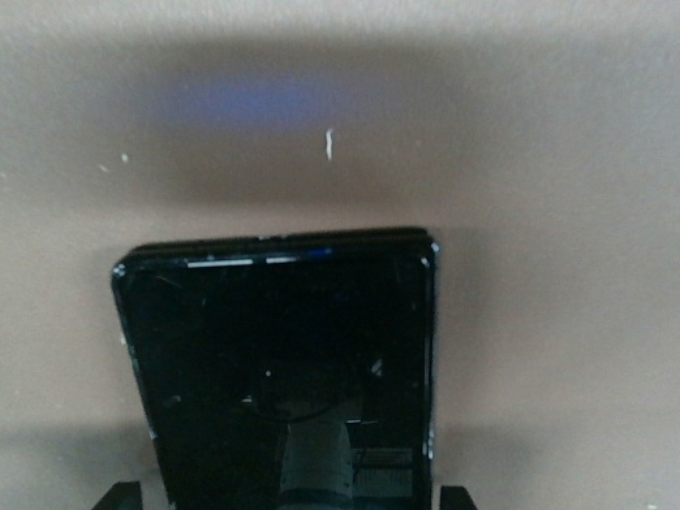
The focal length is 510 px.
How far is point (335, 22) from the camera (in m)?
0.096
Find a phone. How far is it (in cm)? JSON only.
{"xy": [280, 350], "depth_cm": 11.7}
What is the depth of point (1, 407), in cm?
13.5
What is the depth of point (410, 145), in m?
0.106
